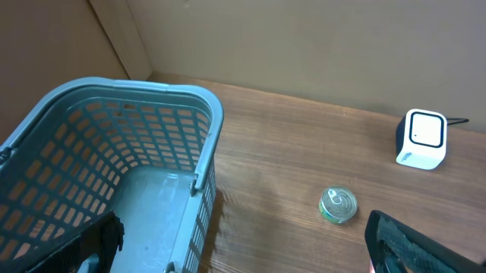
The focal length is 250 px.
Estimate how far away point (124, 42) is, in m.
0.73
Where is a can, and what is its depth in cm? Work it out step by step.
Position in the image: (338, 203)
Opposite edges: (319, 205), (357, 205)
Apparent span = 357 - 319 = 38 px
True span ≈ 7.9 cm
Depth = focal length · true span / apparent span = 250 · 7.9 / 38 = 52.0 cm
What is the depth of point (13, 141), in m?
0.35
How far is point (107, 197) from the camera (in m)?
0.54
